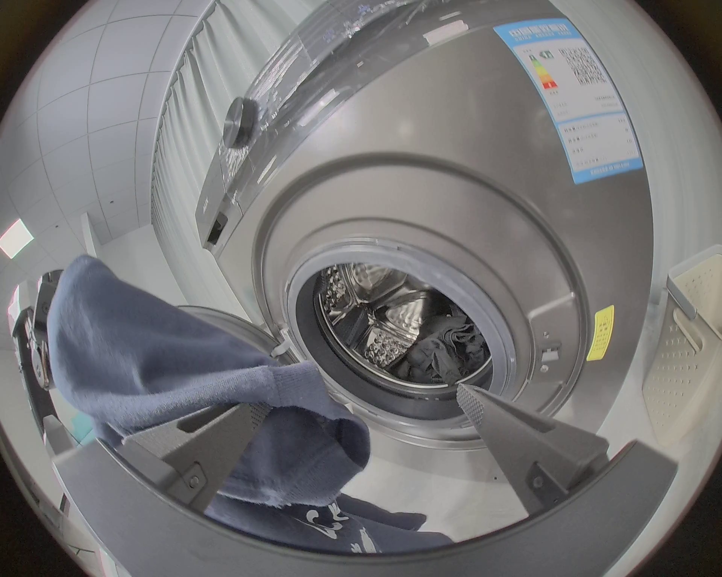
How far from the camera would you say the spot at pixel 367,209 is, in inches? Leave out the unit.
6.3
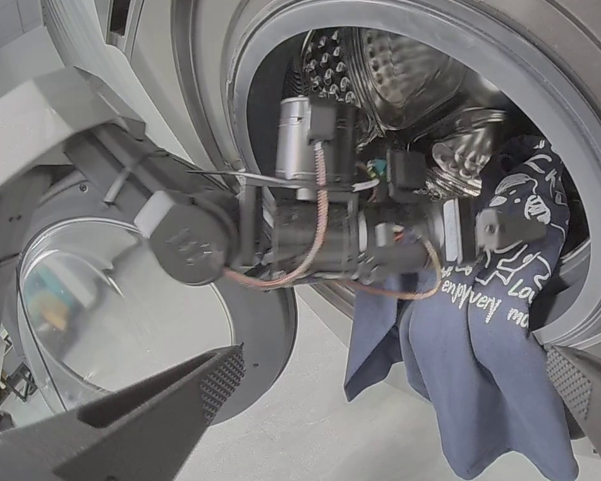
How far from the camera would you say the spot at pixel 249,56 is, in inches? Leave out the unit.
7.9
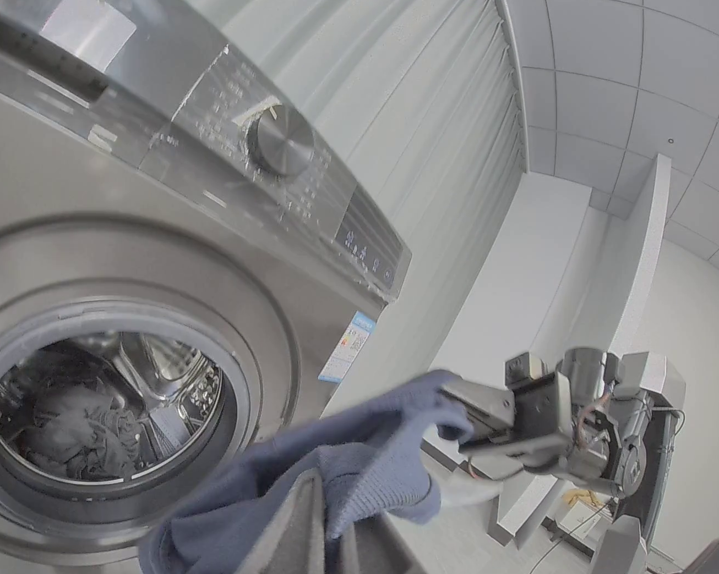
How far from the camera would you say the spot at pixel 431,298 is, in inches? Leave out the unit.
77.5
